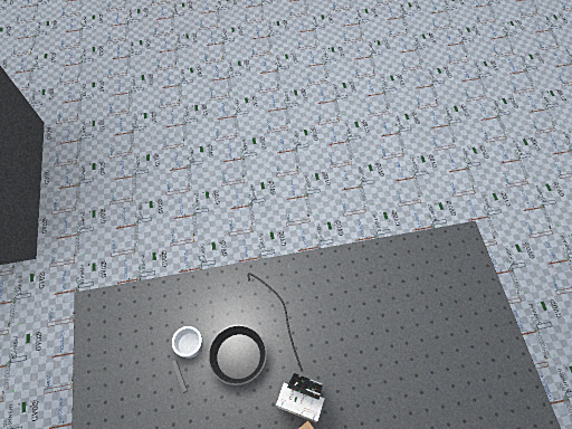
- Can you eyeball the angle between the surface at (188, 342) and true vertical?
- ~89°.
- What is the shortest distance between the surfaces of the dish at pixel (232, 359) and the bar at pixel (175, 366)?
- ~69 millimeters.
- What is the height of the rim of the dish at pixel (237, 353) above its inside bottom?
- ~29 millimeters.
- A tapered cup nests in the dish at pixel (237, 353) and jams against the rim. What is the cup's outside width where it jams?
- ~120 millimeters.
